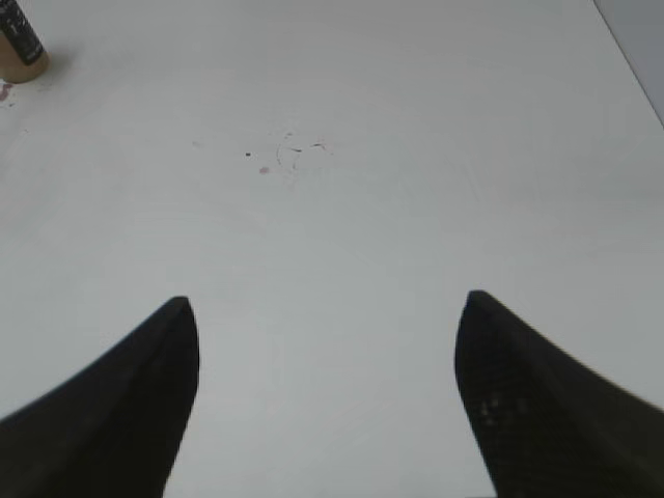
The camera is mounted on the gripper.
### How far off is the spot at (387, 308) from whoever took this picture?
35.9 cm

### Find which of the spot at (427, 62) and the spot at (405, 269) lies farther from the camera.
the spot at (427, 62)

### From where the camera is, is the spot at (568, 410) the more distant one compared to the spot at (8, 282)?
nope

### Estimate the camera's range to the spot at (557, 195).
40.3 cm

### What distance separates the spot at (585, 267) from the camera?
36.8 cm

